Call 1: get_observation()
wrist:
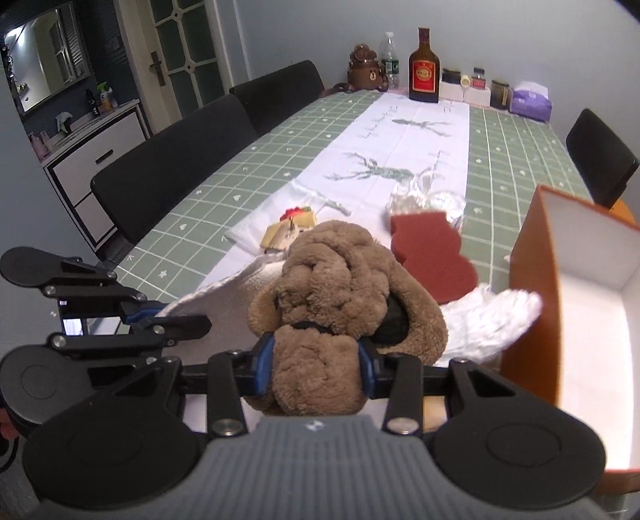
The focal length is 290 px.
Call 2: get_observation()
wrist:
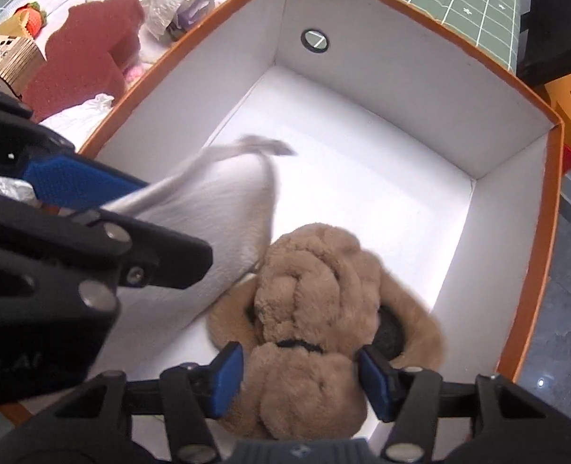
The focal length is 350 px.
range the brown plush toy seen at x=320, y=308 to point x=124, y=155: 119 millimeters
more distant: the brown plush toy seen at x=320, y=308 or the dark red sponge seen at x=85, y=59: The dark red sponge
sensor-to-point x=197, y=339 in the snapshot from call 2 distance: 218 millimeters
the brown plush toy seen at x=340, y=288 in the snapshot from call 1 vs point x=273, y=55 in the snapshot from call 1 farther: Point x=273, y=55 in the snapshot from call 1
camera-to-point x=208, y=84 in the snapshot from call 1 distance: 1410 millimeters
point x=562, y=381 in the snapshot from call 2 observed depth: 1006 millimeters
